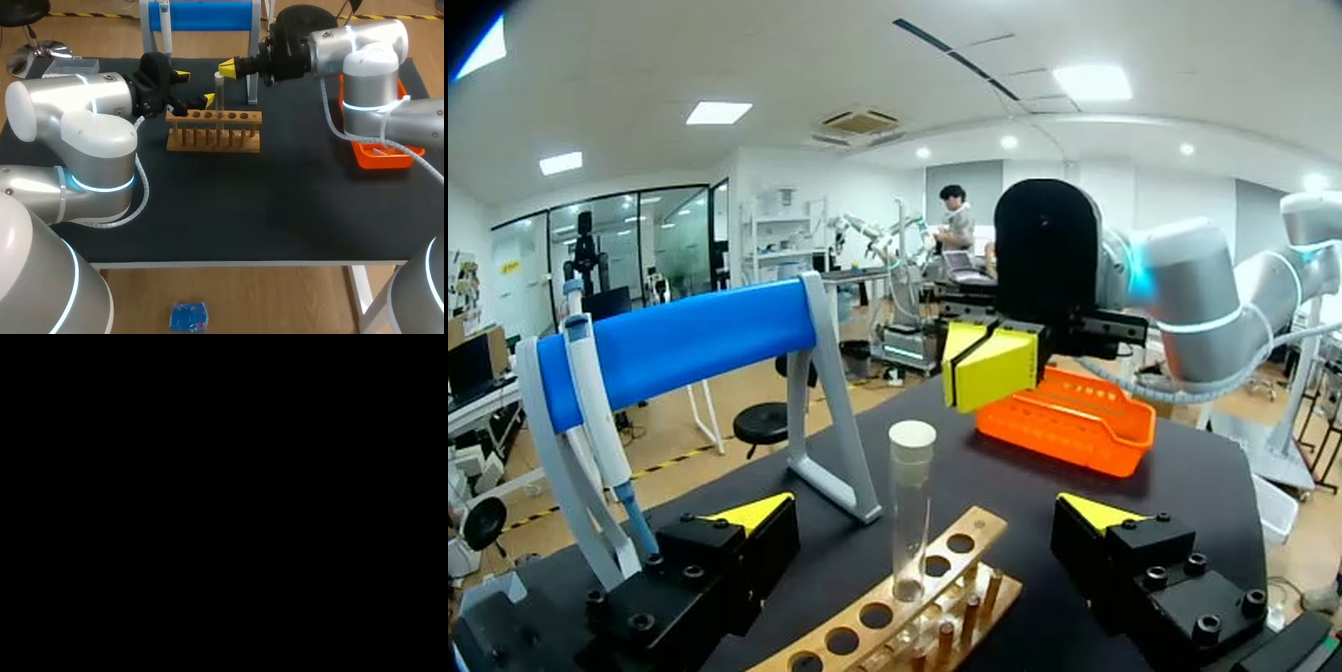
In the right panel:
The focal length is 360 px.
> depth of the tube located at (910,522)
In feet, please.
0.6
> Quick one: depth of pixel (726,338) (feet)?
0.9
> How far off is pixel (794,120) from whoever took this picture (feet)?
11.3
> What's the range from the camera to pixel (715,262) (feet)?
17.7
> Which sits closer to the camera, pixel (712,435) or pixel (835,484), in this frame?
pixel (835,484)
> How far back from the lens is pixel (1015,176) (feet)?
16.8
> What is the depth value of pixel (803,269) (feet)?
15.7
